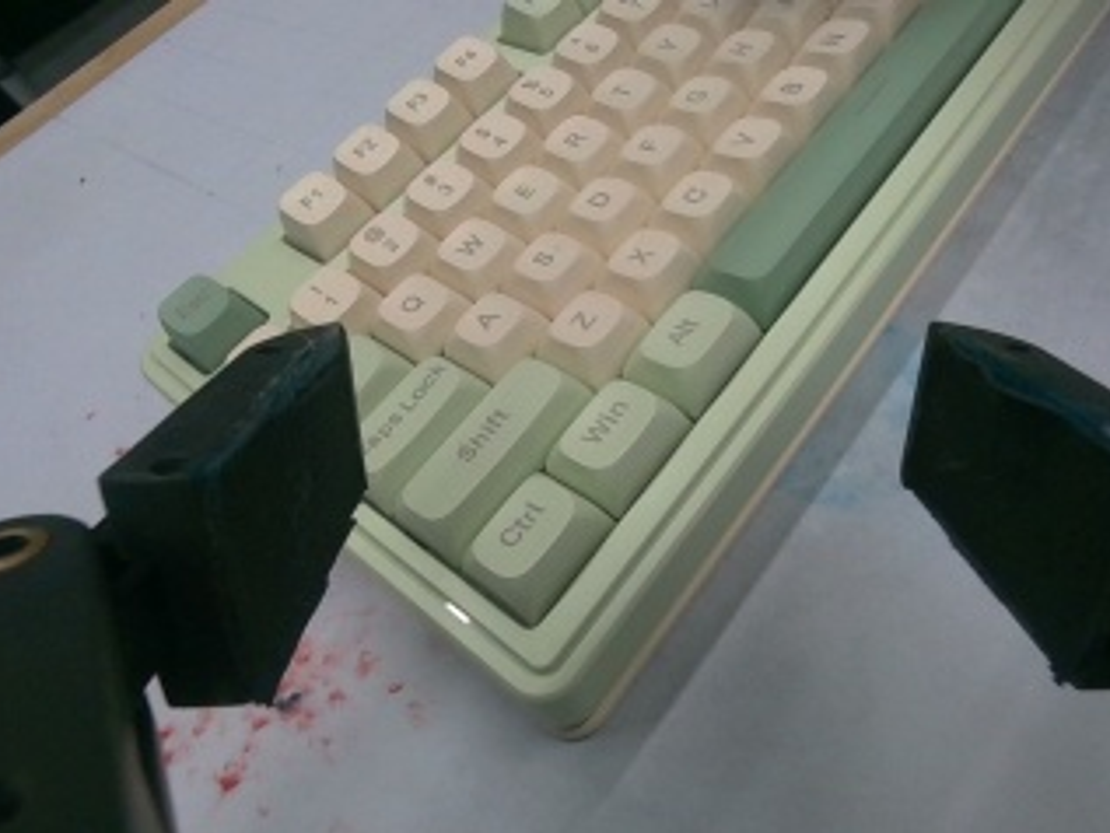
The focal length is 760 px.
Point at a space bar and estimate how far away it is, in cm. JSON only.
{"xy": [768, 253], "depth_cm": 14.7}
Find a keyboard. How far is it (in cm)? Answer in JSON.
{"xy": [607, 243], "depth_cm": 16.2}
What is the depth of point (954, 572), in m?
0.132
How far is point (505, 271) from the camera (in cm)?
16.7
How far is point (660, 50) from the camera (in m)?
0.189
